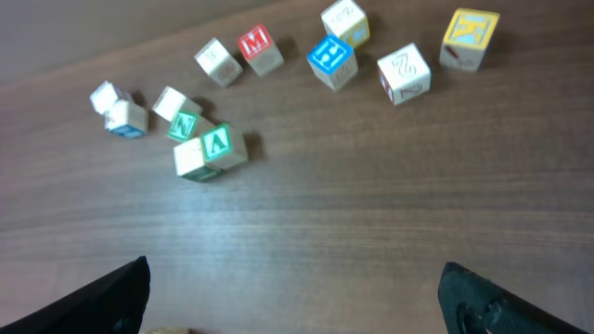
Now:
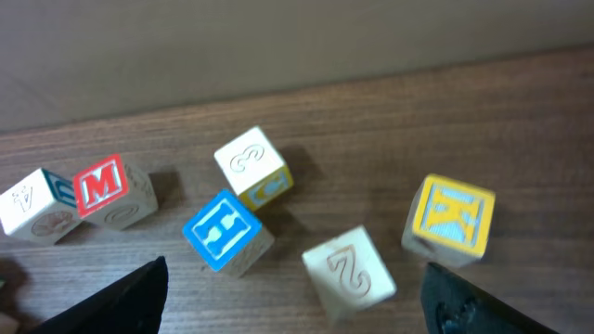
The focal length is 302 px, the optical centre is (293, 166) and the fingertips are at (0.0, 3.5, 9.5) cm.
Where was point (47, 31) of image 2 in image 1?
out of view
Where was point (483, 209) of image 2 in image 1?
[489, 25]
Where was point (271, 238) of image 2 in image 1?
[357, 67]
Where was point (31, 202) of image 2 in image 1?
[215, 56]
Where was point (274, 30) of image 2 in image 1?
out of view
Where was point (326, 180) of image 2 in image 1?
[391, 31]
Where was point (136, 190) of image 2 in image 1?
[274, 45]
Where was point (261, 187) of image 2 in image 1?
[350, 34]
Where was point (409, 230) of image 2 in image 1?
[442, 45]
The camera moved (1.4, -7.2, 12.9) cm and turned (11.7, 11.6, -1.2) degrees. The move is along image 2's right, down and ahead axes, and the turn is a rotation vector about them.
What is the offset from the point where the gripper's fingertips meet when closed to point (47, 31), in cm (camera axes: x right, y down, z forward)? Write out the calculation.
Same point in image 1: out of view, so can't triangulate
Depth ~ 17.1 cm
Right of the camera ~ -14.1 cm
Down from the camera ~ -7.8 cm
From the fingertips = (right, down, depth) - fingertips = (-14.1, -7.8, 17.1) - (0.0, 3.5, 9.5) = (-14.1, -11.3, 7.6) cm
Between the fingers? no
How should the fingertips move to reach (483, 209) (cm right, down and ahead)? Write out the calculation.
Same point in image 1: (489, 25)
Lens distortion: small
Corrected for the turn = (489, 25) rotated by (-11.7, -11.6, 1.2) degrees = (404, 107)
Shift in y = 107 - 209 = -102 px
Pixels from centre = 107 - 166 = -59 px
Depth = (focal length * move down - pixels from centre * move ahead) / shift = (302 * (-7.2) - (-59) * 12.9) / (-102) = (-2174.4 - (-761.1)) / (-102) = -1413.3 / (-102) = 13.9 cm
Right of the camera = (x - centre x) * depth / focal length = (483 - 293) * 13.9 / 302 = 8.7 cm
Down from the camera = (y - centre y) * depth / focal length = (209 - 166) * 13.9 / 302 = 2.0 cm
From the fingertips = (right, down, depth) - fingertips = (8.7, 2.0, 13.9) - (0.0, 3.5, 9.5) = (8.7, -1.5, 4.4) cm
Between the fingers? no
